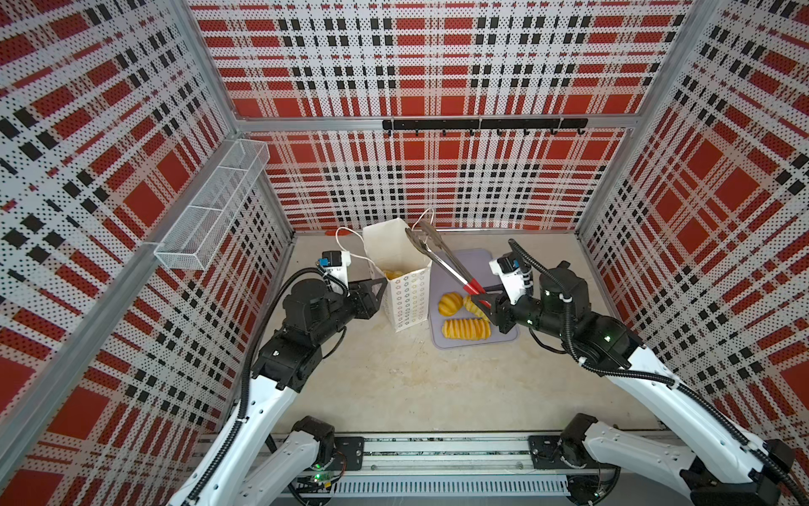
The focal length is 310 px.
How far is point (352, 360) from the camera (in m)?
0.91
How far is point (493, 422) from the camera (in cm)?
80.3
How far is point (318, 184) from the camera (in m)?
1.11
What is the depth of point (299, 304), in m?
0.48
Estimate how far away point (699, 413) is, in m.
0.41
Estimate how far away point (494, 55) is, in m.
0.79
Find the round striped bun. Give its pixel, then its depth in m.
(450, 302), 0.980 m
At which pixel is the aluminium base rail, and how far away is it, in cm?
(408, 465), 74.1 cm
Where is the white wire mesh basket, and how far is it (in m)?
(191, 243), 0.694 m
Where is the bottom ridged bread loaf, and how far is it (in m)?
(455, 329), 0.919 m
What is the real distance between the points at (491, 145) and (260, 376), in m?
0.90
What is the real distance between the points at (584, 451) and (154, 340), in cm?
92.7
